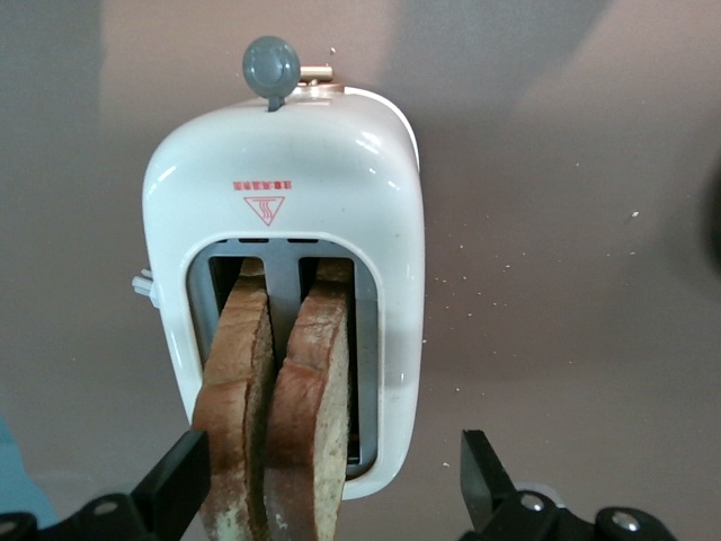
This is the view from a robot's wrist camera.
Using the gripper's own axes, the move from the fingertips to the white toaster is 0.02 m to the left, 0.10 m up and 0.02 m forward.
The left/right displacement of the bread slice at (306, 448) relative to the tool tip is 0.01 m to the left.
